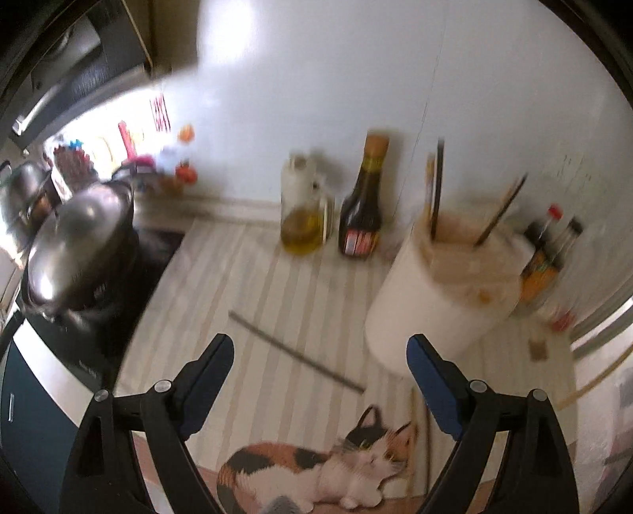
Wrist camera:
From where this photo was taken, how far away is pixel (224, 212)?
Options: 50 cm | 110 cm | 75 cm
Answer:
50 cm
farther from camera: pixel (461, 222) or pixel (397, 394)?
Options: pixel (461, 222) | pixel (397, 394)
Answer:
pixel (397, 394)
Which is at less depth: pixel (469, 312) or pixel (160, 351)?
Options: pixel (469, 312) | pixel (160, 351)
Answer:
pixel (469, 312)
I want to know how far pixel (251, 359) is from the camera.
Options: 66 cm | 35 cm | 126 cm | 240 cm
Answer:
35 cm
